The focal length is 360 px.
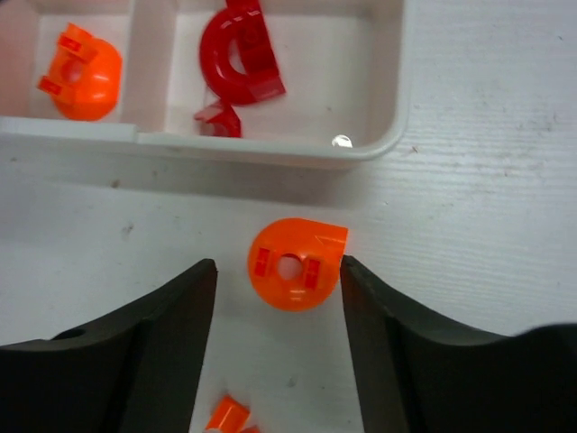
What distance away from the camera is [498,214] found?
6.58 inches

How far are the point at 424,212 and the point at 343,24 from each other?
0.10m

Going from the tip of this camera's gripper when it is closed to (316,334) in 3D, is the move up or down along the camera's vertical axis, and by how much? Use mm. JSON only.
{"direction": "down", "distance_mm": 39}

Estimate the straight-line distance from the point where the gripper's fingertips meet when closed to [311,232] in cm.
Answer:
3.3

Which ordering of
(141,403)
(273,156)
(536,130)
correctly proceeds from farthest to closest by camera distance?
(536,130)
(273,156)
(141,403)

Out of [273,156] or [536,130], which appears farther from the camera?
[536,130]

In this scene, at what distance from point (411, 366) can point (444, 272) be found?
120 mm

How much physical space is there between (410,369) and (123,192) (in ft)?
0.60

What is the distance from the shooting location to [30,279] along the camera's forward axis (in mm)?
206

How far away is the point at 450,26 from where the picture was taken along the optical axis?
17.3 centimetres

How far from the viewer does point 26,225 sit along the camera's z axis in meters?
0.21

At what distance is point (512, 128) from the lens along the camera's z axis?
167mm

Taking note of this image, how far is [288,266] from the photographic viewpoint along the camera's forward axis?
0.17 meters

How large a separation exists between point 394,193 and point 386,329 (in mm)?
108

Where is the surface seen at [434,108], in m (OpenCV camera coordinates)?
(0.070, -0.054, 0.173)

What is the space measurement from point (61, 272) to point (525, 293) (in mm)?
244

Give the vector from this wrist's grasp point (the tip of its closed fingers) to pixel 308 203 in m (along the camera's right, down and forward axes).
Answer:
(0.015, -0.027, 0.032)

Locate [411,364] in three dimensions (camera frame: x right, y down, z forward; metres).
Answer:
(0.021, 0.026, 0.063)

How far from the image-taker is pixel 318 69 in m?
0.18

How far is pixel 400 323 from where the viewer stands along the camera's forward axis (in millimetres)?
79

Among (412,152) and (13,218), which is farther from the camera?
(13,218)

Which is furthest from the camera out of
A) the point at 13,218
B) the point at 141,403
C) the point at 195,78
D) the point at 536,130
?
the point at 13,218

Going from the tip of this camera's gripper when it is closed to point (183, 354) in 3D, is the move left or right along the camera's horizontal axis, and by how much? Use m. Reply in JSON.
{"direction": "left", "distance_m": 0.026}

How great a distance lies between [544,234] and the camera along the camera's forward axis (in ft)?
0.54

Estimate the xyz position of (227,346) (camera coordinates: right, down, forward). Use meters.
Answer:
(-0.033, 0.067, 0.186)

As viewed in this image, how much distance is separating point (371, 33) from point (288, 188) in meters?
0.09

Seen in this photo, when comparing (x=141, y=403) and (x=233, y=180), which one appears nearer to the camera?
(x=141, y=403)
